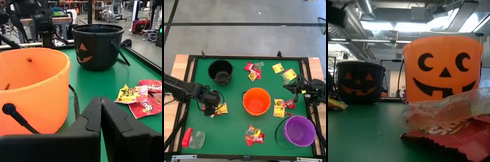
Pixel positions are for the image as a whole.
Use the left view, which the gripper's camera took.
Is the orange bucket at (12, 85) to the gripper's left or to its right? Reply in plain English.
Measured against the claw, the orange bucket at (12, 85) lies left.
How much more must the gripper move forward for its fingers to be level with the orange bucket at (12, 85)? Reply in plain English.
Counting only the direction the gripper points, the orange bucket at (12, 85) is ahead of the jaw tips by 21.3 cm.
